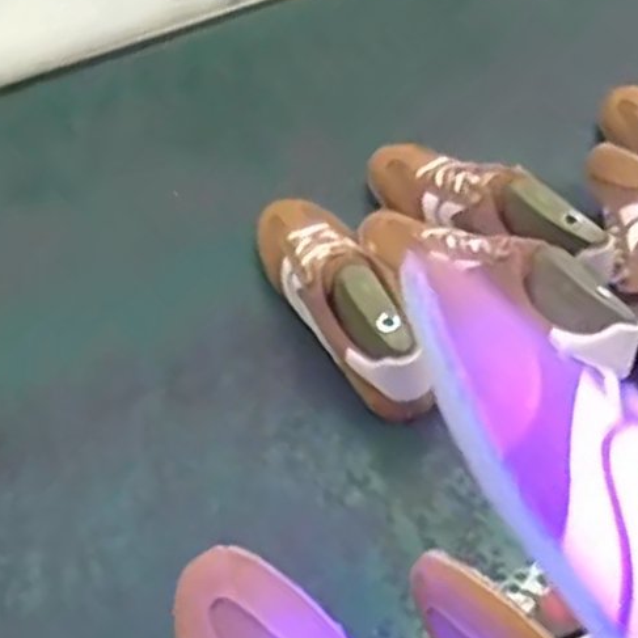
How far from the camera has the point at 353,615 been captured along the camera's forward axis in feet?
2.19

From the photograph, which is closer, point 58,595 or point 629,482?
point 629,482

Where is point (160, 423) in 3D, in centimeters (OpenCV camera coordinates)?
(-13.5, 8.9, 79.3)

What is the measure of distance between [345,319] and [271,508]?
163 millimetres

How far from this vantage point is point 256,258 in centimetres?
91.1

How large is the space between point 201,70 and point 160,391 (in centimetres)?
47.5

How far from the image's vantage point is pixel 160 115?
1.08m

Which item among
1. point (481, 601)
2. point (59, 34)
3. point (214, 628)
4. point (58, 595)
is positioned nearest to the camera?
point (214, 628)

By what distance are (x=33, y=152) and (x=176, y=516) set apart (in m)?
0.52

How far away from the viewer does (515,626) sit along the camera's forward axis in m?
0.51

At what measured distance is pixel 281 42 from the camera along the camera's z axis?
1.16 meters

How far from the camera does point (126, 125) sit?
1.07 metres

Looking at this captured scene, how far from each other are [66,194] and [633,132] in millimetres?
585

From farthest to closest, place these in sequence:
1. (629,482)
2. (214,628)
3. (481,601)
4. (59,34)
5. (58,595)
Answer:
(59,34) > (58,595) > (481,601) > (214,628) > (629,482)

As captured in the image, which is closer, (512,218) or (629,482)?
(629,482)

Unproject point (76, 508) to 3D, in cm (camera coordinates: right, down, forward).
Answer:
(-19.0, 14.9, 72.9)

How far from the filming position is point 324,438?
0.77 meters

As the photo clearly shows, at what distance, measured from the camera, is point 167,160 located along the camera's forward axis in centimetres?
102.7

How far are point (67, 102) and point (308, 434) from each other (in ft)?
1.83

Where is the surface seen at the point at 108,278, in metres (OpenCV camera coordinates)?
(-0.208, -0.040, 0.916)

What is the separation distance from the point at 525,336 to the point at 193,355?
0.49 meters

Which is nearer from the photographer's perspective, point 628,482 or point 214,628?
point 628,482

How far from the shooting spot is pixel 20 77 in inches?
44.42
